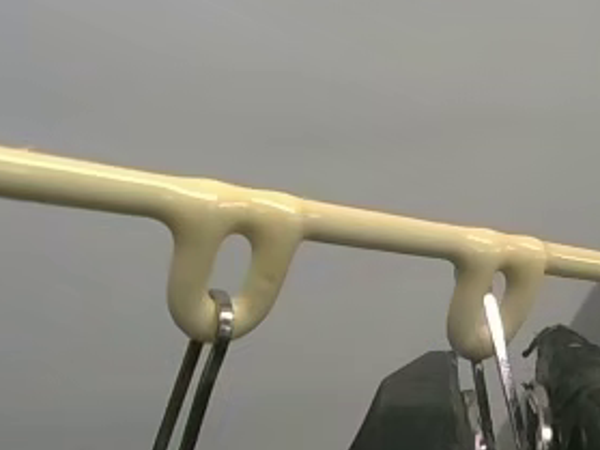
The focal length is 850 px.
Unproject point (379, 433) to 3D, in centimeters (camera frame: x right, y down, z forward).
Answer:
(0.7, 2.0, 7.8)

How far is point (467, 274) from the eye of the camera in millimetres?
106

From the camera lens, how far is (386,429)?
79 millimetres

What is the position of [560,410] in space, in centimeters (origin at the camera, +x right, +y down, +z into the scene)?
(2.6, 1.9, 8.3)

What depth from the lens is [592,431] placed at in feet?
0.243

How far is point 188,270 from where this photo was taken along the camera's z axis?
99 mm

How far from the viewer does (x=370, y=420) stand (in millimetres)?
81

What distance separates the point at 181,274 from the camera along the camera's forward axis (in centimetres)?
10.4

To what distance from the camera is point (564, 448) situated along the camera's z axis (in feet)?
0.260

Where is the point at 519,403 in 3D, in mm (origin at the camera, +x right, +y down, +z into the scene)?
(24, 20, 91)

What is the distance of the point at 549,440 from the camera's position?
3.31 inches

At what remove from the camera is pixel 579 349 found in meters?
0.091
